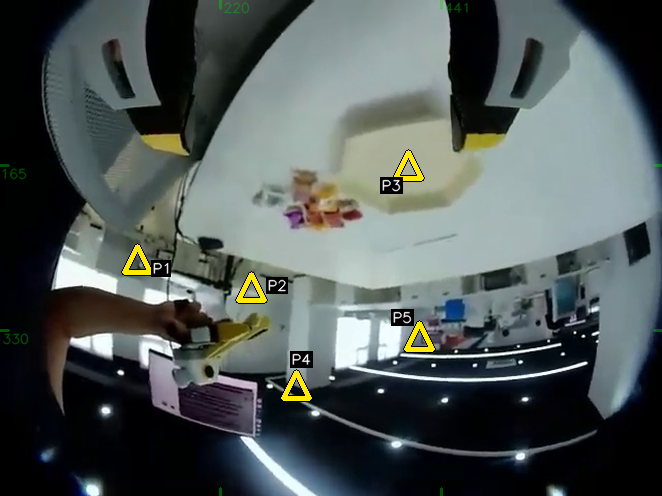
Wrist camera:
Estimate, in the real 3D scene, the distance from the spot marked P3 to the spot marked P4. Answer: approximately 5.09 m
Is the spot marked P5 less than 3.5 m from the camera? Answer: no
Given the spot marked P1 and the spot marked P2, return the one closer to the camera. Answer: the spot marked P2
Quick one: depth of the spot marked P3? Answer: approximately 0.29 m
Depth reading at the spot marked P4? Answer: approximately 4.11 m
